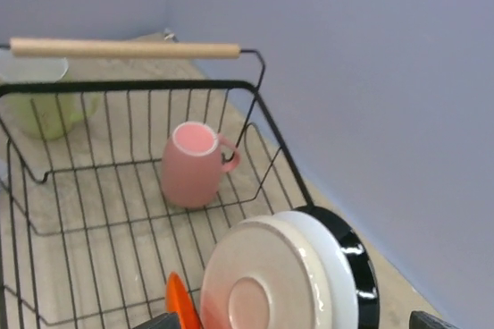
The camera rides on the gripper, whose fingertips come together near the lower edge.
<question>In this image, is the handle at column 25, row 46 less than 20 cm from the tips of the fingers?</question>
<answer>no</answer>
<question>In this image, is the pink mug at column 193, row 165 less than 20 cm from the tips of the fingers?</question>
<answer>no</answer>
